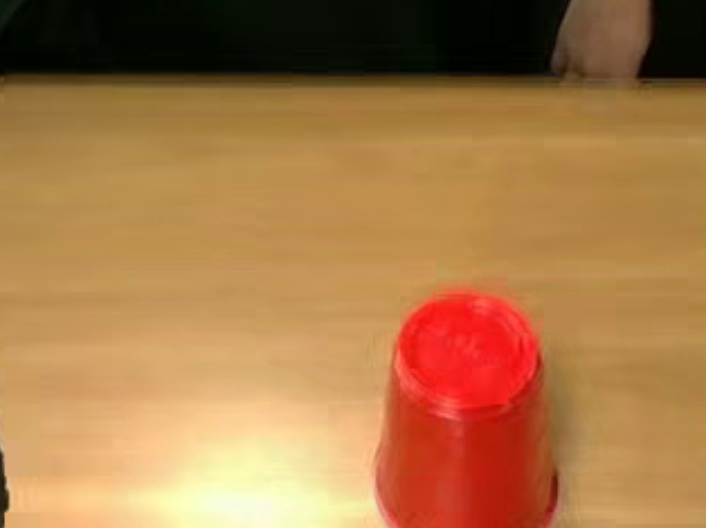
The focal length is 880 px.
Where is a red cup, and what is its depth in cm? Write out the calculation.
Location: (468, 488)
Endpoints: (383, 430), (547, 430)
Size in the image = 547 - 383 = 164 px
True size ≈ 7.2 cm
Distance = focal length * true size / size in the image = 880 * 7.2 / 164 = 38.6 cm
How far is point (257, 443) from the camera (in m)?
0.463
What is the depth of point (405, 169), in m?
0.623
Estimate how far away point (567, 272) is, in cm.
54.6
